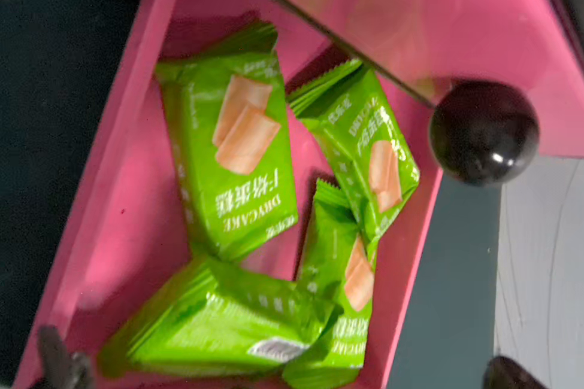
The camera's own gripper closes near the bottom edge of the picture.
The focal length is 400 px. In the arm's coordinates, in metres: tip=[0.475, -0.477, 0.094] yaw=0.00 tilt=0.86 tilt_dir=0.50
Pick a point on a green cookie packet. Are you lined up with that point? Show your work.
Green cookie packet: at (223, 90)
Going straight down, the gripper lands at: (189, 311)
Gap right in the image ≈ 0.016 m
Gap up in the image ≈ 0.064 m
Image right, in the arm's axes = (cos(yaw), sin(yaw)) = (cos(0.00), sin(0.00)) = (1.000, 0.000)
Image up, in the arm's axes = (-sin(yaw), cos(yaw)) = (0.000, 1.000)
Move = gap right × image right + gap up × image up = 0.016 × (1.000, 0.000) + 0.064 × (0.000, 1.000) = (0.016, 0.064) m
New position = tip + move = (0.475, -0.477) + (0.016, 0.064) = (0.491, -0.413) m
Length of the move = √(0.016² + 0.064²) = 0.066 m
Lined up (within 0.02 m)? 0.066 ≥ 0.02, so no
